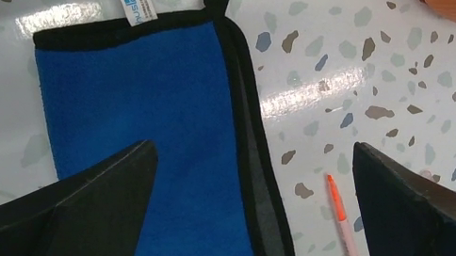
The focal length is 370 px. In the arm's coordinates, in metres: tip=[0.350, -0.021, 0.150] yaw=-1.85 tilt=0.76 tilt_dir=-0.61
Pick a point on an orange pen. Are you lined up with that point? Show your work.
Orange pen: at (339, 209)
Spot straight below the gripper: (207, 97)
Error right in the image ≈ 0.117 m
Error up in the image ≈ -0.108 m
Image right, in the arm's axes = (cos(yaw), sin(yaw)) = (cos(-1.85), sin(-1.85)) = (-0.276, -0.961)
Image up, in the arm's axes = (-sin(yaw), cos(yaw)) = (0.961, -0.276)
Move = error right * image right + error up * image up = 0.117 * (-0.276, -0.961) + (-0.108) * (0.961, -0.276) = (-0.136, -0.083) m
New position = tip + move = (0.350, -0.021) + (-0.136, -0.083) = (0.214, -0.104) m
Length of the move = sqrt((-0.136)^2 + (-0.083)^2) = 0.159 m
Lined up (within 0.02 m)? 0.159 >= 0.02, so no
